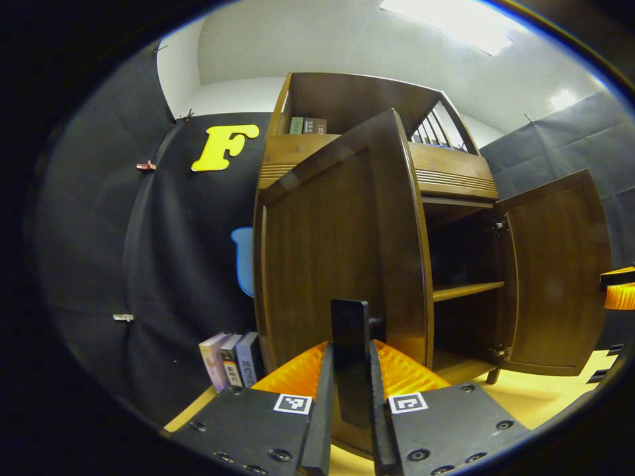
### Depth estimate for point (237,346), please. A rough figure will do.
Roughly 0.42 m.

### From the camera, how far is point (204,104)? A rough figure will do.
About 1.31 m from the camera.

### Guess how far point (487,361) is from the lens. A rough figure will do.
0.36 m, roughly.

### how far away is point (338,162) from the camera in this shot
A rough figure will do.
0.21 m.

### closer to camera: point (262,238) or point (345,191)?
Point (345,191) is nearer.

